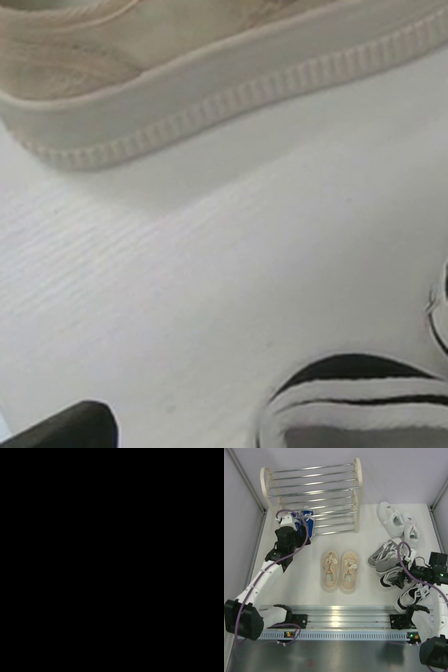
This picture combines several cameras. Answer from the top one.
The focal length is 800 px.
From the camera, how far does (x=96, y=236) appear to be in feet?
1.12

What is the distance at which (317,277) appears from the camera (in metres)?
0.31

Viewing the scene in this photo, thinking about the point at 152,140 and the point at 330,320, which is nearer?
the point at 330,320

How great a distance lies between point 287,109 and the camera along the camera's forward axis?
13.58 inches

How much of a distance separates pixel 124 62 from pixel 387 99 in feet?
0.35

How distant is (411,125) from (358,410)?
15.3 cm

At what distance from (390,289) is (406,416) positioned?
97mm

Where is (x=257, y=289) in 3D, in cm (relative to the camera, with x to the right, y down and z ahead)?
(1.4, 2.6, 31.8)

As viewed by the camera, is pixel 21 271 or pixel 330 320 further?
pixel 21 271

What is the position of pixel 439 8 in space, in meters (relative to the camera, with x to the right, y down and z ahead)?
(0.087, -0.087, 0.326)

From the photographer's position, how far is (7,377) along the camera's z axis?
0.33 m

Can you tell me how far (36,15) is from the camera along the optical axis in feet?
0.96

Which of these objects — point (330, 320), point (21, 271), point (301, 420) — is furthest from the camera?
point (21, 271)

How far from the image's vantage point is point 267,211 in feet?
1.08

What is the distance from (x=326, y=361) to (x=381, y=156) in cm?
10.9

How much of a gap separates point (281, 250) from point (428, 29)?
11.0 centimetres

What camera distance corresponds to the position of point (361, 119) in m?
0.34

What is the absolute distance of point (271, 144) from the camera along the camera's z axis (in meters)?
0.34

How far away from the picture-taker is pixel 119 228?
341mm

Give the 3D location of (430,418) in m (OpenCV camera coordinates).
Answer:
(0.057, 0.054, 0.213)

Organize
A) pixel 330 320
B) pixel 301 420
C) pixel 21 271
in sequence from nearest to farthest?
pixel 301 420 → pixel 330 320 → pixel 21 271

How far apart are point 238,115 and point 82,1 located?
2.94 inches
